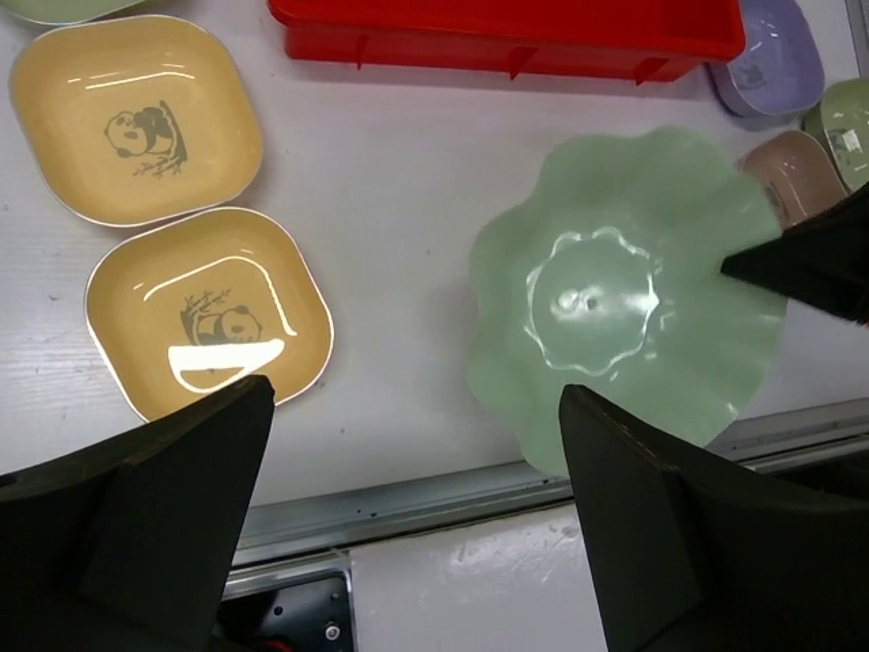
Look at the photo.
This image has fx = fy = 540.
The red bin @ (641,41) sits 44.1 centimetres from the gripper's fingertips.
In the photo, the yellow dish @ (137,118) is found to the left of the gripper.
